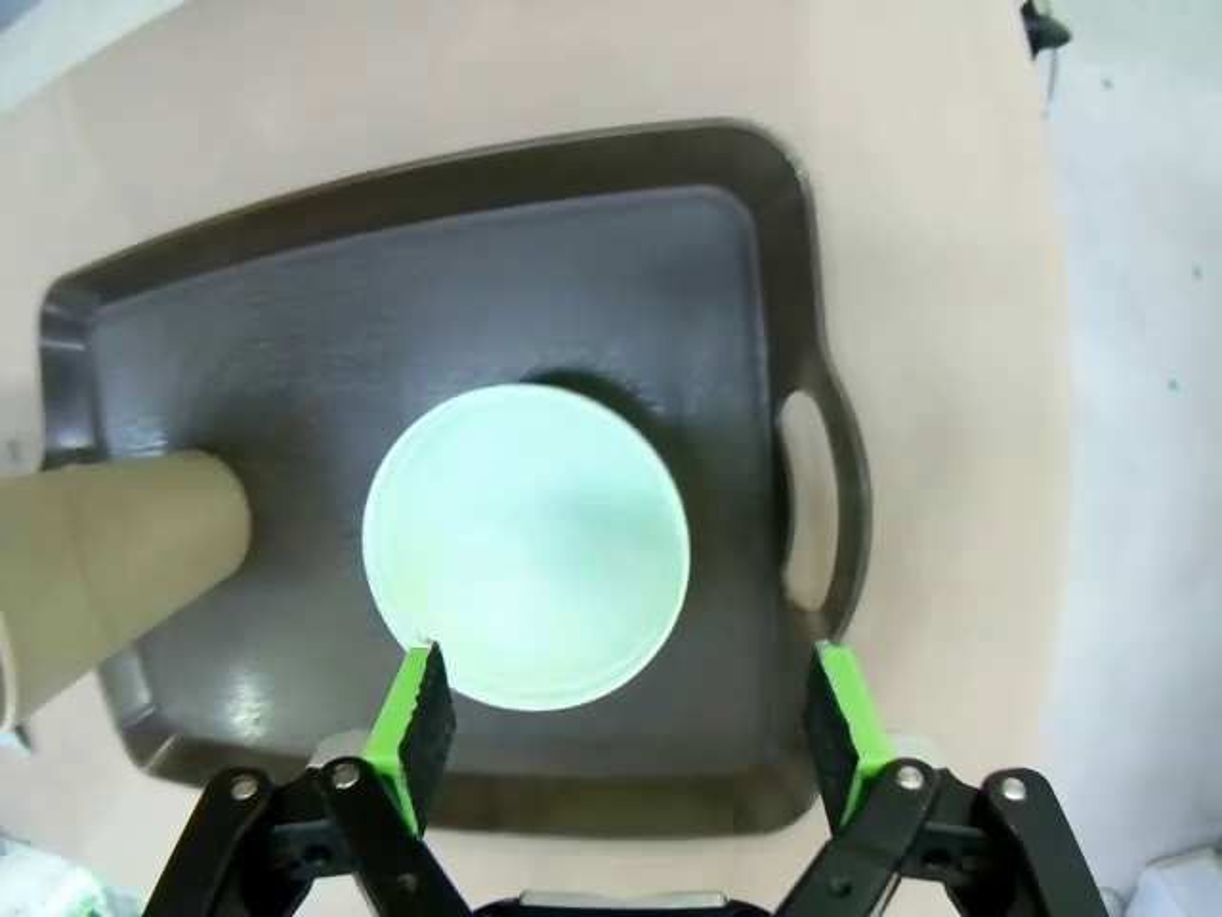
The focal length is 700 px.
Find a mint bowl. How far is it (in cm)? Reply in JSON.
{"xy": [524, 547], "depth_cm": 24.5}
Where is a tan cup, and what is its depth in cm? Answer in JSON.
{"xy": [115, 574], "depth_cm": 20.0}
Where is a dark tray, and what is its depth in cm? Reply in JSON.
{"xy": [478, 285], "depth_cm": 27.4}
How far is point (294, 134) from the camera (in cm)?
27.4
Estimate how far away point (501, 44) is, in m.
0.258
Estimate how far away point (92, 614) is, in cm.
18.7
